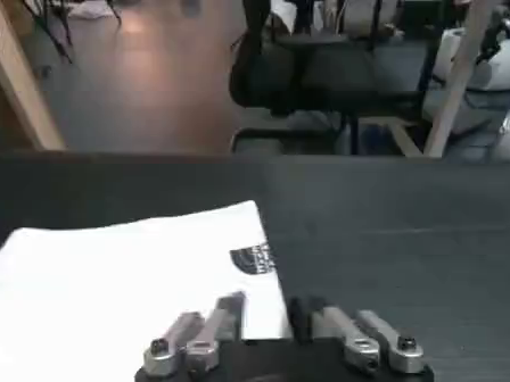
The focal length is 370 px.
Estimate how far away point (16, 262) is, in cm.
24.1
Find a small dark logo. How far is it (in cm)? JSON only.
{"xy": [251, 260], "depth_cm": 23.8}
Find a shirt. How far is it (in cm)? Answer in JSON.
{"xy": [104, 301], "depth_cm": 21.9}
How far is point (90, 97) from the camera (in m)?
2.30
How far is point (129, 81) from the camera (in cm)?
246.3
